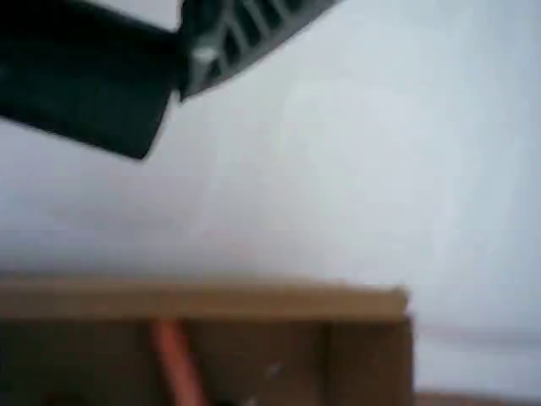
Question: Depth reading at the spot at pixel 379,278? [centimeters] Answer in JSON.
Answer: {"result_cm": 20.8}

